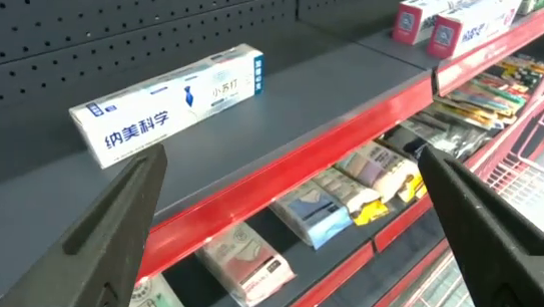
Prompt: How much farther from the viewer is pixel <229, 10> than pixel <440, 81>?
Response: I'd say 8.4 centimetres.

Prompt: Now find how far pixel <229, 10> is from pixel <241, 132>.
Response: Straight line: 29.7 centimetres.

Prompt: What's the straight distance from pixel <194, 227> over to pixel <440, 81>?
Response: Roughly 38.9 centimetres in a straight line.

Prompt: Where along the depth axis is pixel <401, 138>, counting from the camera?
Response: 82.1 centimetres.

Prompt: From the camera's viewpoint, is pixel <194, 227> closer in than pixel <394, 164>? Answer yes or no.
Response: Yes.

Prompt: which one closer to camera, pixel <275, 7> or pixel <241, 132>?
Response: It looks like pixel <241, 132> is nearer.

